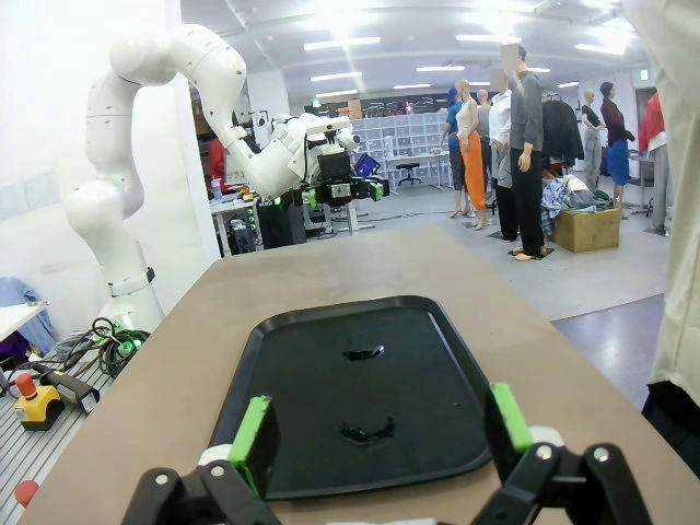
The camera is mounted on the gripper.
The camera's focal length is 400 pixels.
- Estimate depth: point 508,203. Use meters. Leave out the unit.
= 3.52
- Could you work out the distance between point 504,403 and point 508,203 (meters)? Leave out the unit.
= 3.79
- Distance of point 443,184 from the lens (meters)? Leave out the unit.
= 5.87
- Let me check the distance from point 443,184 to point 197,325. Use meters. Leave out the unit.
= 5.74
